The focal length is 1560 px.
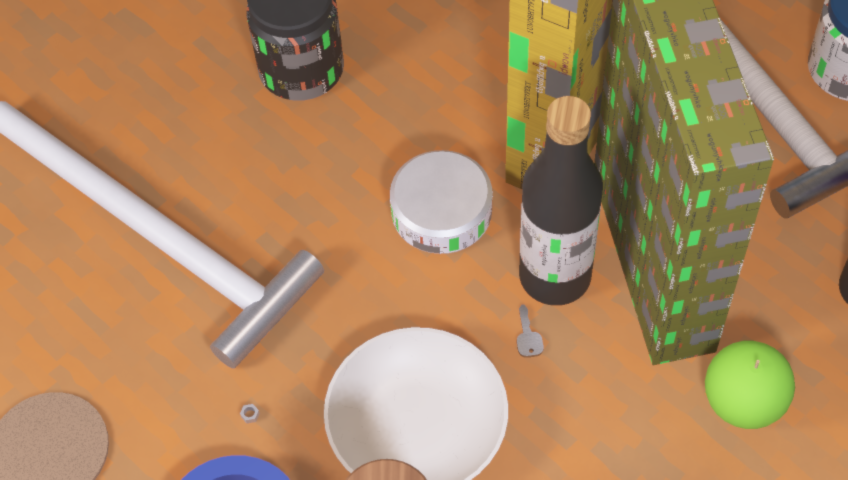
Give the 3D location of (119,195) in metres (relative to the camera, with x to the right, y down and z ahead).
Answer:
(-0.255, -0.037, 1.305)

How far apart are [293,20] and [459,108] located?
17.3 centimetres

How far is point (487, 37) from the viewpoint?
1407 mm

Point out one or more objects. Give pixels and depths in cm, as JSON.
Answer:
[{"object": "hammer", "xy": [175, 241], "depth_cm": 128.1}, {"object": "key", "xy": [528, 337], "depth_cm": 125.1}]

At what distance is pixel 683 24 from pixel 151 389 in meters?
0.511

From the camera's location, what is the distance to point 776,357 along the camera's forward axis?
117.6cm

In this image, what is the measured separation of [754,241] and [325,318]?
361 mm

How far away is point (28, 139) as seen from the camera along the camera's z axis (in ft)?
4.391

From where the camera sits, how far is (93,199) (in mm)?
1318

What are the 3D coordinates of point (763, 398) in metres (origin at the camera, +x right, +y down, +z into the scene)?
(0.253, 0.118, 1.162)

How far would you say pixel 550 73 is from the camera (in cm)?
116.5

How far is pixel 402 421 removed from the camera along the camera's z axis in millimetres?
1217

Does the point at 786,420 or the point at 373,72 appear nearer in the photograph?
the point at 786,420

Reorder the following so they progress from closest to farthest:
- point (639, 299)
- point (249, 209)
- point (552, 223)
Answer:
point (552, 223) < point (639, 299) < point (249, 209)

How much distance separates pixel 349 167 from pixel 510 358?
0.228 metres

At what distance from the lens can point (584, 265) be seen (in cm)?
122.5

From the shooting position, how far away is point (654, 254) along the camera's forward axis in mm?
1153

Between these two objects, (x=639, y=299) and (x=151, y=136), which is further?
(x=151, y=136)
